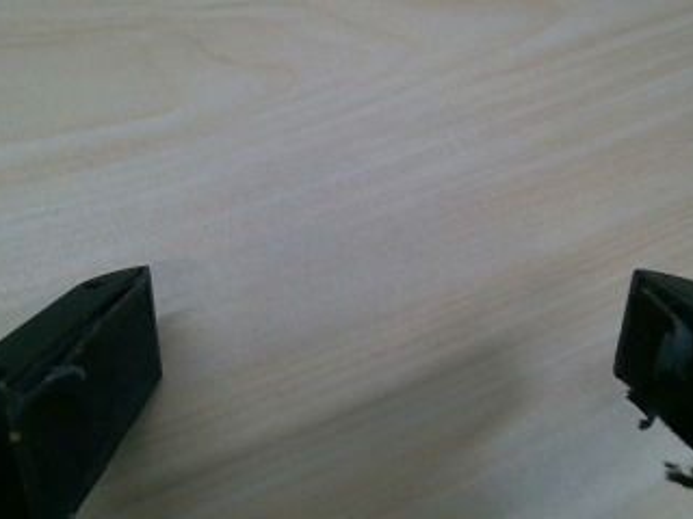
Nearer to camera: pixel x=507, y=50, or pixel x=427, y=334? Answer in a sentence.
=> That's pixel x=427, y=334.
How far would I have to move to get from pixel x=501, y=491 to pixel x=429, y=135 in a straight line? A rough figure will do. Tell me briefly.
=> 0.09 m
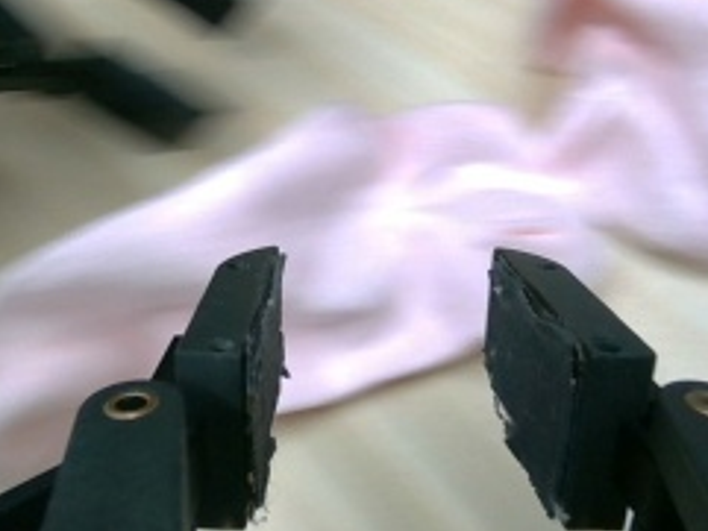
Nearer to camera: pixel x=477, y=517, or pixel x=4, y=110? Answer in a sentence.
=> That's pixel x=477, y=517.
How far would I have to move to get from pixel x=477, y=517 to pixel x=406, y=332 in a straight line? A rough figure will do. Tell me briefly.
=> 0.05 m
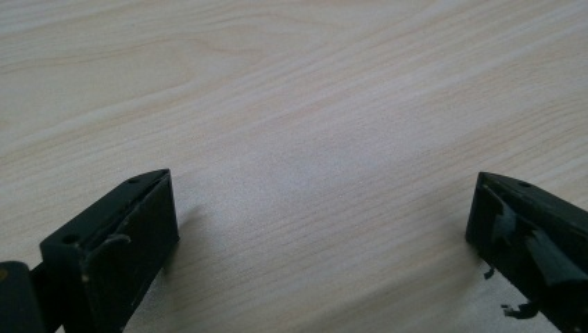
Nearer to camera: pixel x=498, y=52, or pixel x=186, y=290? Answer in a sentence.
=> That's pixel x=186, y=290.
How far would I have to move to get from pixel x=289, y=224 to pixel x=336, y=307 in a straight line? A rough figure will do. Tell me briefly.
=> 0.03 m
